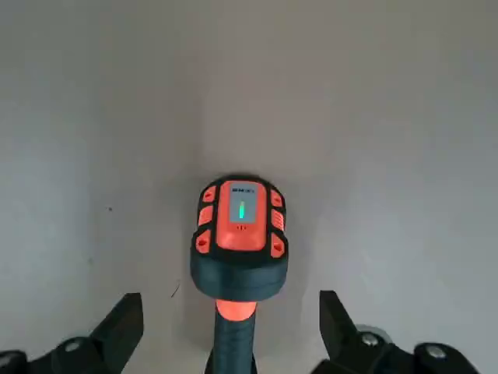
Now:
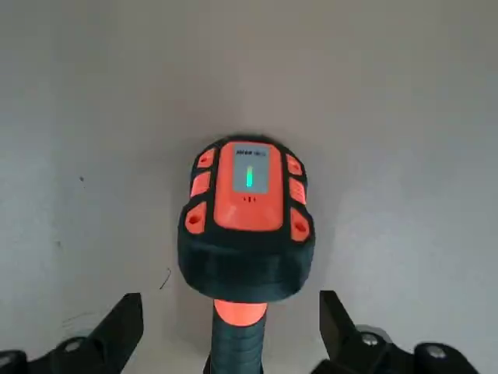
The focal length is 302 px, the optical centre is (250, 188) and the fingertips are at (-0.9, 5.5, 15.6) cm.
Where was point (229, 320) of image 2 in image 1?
[228, 316]
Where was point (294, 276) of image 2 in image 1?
[274, 282]
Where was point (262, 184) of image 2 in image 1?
[251, 215]
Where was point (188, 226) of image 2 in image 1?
[198, 247]
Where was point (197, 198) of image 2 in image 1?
[203, 226]
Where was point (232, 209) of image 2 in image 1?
[229, 235]
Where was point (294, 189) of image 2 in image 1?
[275, 219]
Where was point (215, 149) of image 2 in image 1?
[216, 186]
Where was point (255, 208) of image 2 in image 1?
[245, 234]
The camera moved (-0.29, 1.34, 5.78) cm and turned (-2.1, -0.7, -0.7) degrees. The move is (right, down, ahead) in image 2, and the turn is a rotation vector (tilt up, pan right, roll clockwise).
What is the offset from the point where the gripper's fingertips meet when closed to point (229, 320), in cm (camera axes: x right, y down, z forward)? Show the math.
In image 1: (228, 316)
Lens distortion: small
With the camera's turn undone = (228, 316) rotated by (2.1, 0.7, 0.7) degrees = (231, 303)
Disparity in y = 303 - 320 = -17 px
Pixels from centre = 303 - 188 = 115 px
Depth = (focal length * move down - pixels from centre * move ahead) / disparity = (302 * 1.34 - 115 * 5.78) / (-17) = (404.68 - 664.7) / (-17) = -260.02 / (-17) = 15.3 cm
Right of the camera = (x - centre x) * depth / focal length = (229 - 250) * 15.3 / 302 = -1.1 cm
Down from the camera = (y - centre y) * depth / focal length = (320 - 188) * 15.3 / 302 = 6.7 cm
Offset = (right, down, depth) - fingertips = (-1.1, 6.7, 15.3) - (-0.9, 5.5, 15.6) = (-0.2, 1.2, -0.3) cm
Between the fingers? maybe
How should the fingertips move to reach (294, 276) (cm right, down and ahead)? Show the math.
In image 1: (274, 282)
Lens distortion: small
With the camera's turn undone = (274, 282) rotated by (2.1, 0.7, 0.7) degrees = (276, 270)
Disparity in x = 276 - 294 = -18 px
Pixels from centre = 276 - 250 = 26 px
Depth = (focal length * move right - pixels from centre * move ahead) / disparity = (302 * (-0.29) - 26 * 5.78) / (-18) = (-87.58 - 150.28) / (-18) = -237.86 / (-18) = 13.2 cm
Right of the camera = (x - centre x) * depth / focal length = (294 - 250) * 13.2 / 302 = 1.9 cm
Down from the camera = (y - centre y) * depth / focal length = (276 - 188) * 13.2 / 302 = 3.8 cm
Offset = (right, down, depth) - fingertips = (1.9, 3.8, 13.2) - (-0.9, 5.5, 15.6) = (2.8, -1.7, -2.4) cm
Between the fingers? no
